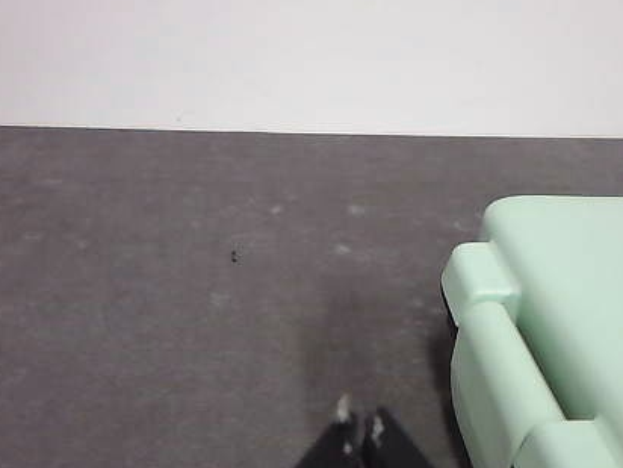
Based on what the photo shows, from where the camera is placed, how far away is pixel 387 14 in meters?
0.68

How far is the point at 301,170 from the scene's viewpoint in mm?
625

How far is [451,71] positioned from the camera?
0.70 metres

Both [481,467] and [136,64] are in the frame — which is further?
[136,64]

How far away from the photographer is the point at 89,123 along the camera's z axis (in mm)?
707

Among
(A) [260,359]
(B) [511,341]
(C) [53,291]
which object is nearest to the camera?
(B) [511,341]

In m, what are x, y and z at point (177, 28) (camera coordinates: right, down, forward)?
(-0.125, -0.193, 0.672)

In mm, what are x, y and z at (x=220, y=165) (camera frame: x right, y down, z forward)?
(-81, -61, 626)

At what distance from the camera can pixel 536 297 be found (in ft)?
0.89

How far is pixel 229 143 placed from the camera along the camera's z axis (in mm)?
685

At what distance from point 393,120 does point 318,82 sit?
8.9 centimetres

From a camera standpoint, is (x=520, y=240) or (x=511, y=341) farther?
(x=520, y=240)

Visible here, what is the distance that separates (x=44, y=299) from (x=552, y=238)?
0.29 m

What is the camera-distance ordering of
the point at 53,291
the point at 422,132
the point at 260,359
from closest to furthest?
the point at 260,359 → the point at 53,291 → the point at 422,132

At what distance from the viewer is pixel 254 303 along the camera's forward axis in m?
0.42

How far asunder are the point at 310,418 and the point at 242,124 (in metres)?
0.45

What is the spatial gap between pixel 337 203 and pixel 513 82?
0.28 m

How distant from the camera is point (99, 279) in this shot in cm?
43.9

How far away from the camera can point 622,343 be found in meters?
0.23

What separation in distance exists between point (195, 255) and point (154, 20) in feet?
0.98

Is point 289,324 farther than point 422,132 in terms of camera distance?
No

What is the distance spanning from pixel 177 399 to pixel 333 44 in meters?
0.45

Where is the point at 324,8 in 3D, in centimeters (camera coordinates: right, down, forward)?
(1.3, -21.5, 67.1)
